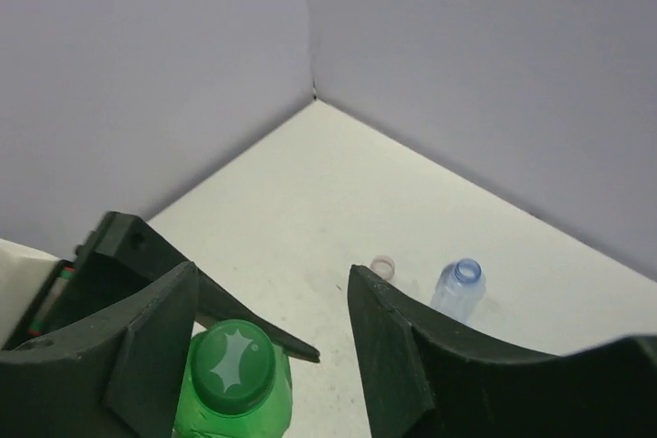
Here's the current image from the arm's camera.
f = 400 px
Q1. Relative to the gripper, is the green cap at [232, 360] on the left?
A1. yes

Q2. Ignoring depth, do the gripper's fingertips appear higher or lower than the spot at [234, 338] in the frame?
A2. higher

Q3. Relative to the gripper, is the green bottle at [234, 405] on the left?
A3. yes

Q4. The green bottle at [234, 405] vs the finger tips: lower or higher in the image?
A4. lower

